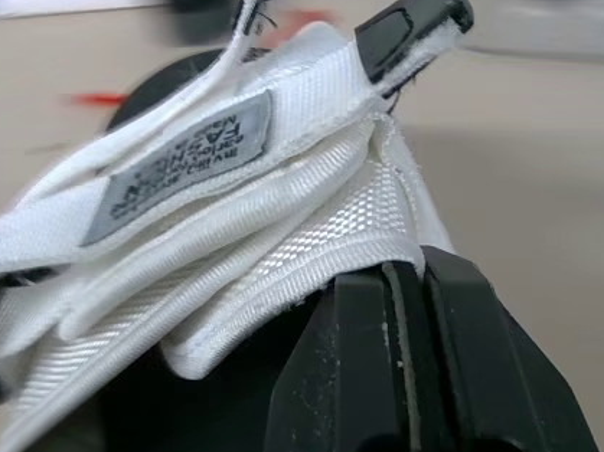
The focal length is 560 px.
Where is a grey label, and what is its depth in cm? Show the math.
Pixel: (182, 173)
Endpoints: (97, 208), (270, 119)
Size in pixels = sqrt((270 - 97)**2 + (208 - 119)**2) = 195 px
Real size ~ 3.9 cm
Distance = focal length * real size / size in pixels = 560 * 3.9 / 195 = 11.2 cm
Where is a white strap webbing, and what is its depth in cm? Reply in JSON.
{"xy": [218, 222], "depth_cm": 9.5}
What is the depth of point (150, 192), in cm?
10.6
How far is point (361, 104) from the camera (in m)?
0.099
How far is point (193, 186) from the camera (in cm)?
10.0
